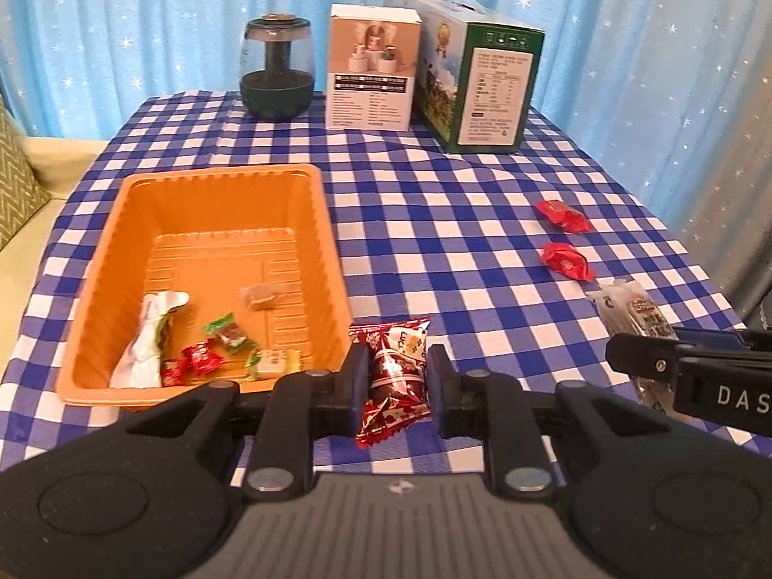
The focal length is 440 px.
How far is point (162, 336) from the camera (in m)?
0.32
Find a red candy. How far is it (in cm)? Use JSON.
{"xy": [397, 402], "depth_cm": 13.4}
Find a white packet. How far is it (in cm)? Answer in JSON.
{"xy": [138, 367], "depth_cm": 28.0}
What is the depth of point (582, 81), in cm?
91.2
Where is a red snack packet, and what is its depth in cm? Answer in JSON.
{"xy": [563, 258], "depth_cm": 46.3}
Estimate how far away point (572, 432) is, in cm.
8.0
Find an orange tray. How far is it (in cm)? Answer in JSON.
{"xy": [206, 234], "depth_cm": 44.7}
